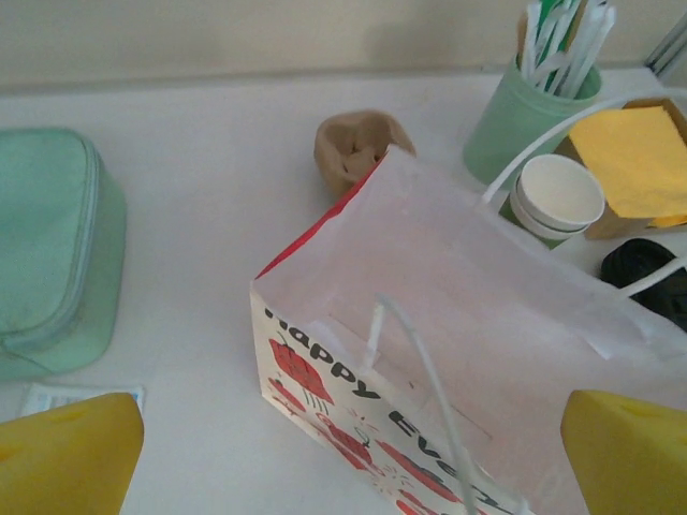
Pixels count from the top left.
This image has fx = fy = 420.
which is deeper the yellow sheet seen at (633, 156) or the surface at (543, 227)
The farther one is the yellow sheet seen at (633, 156).
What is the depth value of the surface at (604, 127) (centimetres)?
60.6 cm.
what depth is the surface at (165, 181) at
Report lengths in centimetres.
Maybe 51.8 cm.
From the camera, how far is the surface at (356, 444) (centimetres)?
It's 29.3 cm away.
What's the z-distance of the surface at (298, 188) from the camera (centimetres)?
Looks like 53.9 cm.
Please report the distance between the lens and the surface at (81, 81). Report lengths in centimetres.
It's about 59.2 cm away.
